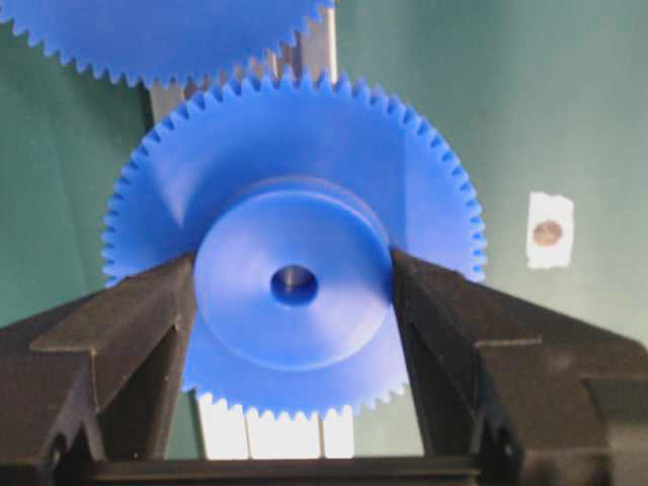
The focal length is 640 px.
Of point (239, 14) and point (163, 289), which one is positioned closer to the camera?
point (163, 289)

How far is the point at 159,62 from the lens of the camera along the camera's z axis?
0.19 metres

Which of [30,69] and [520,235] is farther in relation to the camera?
[520,235]

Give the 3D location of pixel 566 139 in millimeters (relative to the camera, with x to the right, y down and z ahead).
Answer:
(96, -38, 242)

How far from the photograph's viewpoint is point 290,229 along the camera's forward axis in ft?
0.48

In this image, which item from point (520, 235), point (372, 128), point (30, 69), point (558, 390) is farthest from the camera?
point (520, 235)

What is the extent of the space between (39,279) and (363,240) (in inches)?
6.92

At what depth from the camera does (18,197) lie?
254 mm

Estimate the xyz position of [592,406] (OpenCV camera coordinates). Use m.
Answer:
(0.033, 0.020, 0.075)

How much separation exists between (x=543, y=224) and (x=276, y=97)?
0.15 m

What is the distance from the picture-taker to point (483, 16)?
0.23 meters

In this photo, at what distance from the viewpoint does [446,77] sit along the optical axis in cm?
23.3

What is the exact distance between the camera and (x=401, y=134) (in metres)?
0.15

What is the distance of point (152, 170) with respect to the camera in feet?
0.51

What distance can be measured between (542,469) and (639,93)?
0.21 m

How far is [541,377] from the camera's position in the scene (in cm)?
8.3

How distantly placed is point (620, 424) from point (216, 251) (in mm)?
98

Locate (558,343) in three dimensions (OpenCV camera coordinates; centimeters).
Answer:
(3.5, 1.5, 9.1)

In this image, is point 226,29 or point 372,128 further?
point 226,29

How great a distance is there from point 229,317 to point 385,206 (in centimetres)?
4.7

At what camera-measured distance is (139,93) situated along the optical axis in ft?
0.78

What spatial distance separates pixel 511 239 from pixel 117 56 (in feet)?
0.54

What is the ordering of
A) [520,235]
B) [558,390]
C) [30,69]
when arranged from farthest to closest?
[520,235]
[30,69]
[558,390]
